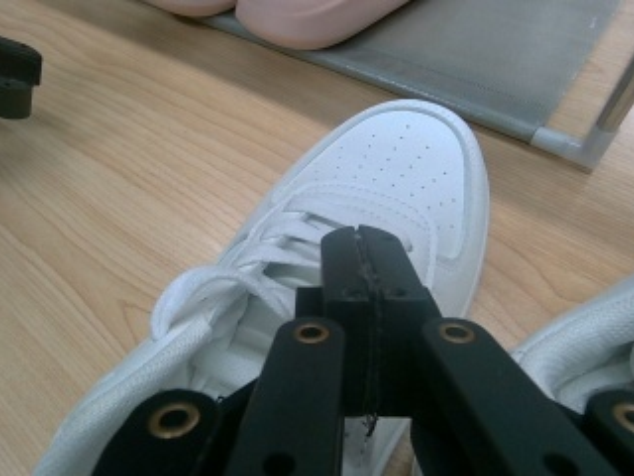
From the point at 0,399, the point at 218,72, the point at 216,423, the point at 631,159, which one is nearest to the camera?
the point at 216,423

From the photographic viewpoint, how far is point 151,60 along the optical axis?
33.1cm

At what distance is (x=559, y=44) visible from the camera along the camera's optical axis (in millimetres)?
278

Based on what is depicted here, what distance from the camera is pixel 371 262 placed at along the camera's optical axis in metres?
0.096

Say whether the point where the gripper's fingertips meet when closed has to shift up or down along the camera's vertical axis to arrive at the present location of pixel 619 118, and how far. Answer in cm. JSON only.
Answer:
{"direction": "up", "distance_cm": 6.2}

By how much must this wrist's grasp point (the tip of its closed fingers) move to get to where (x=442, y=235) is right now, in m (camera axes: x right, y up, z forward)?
(0.037, 0.007, 0.045)

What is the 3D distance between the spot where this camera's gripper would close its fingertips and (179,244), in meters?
0.151

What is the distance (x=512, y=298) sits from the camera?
0.198 m

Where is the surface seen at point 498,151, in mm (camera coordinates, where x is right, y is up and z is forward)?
(103, 49, 242)

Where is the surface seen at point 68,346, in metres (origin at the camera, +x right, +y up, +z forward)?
(-0.124, -0.054, 0.214)

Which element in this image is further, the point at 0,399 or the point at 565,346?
the point at 0,399

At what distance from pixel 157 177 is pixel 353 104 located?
13.2cm

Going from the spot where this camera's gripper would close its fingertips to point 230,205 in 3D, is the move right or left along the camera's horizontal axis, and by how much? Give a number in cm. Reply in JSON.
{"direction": "left", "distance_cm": 5.9}

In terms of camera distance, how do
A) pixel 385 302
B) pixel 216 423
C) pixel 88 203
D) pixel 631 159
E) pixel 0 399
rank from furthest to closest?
pixel 88 203 > pixel 631 159 > pixel 0 399 > pixel 385 302 > pixel 216 423

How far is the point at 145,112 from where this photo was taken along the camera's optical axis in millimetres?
300

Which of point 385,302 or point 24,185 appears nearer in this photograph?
point 385,302

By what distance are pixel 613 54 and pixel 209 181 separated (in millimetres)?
266

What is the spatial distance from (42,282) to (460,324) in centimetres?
23.8

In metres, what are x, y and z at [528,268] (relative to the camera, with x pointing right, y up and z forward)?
(0.101, -0.015, 0.204)

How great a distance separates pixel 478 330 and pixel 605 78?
0.265 metres

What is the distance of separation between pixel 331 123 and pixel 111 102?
164 millimetres

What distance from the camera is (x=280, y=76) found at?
0.988ft

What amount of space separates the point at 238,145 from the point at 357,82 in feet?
0.299

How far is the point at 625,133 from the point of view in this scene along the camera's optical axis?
238 millimetres

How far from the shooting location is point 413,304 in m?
0.081

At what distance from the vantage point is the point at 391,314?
3.16 inches

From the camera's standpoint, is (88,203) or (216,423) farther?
(88,203)
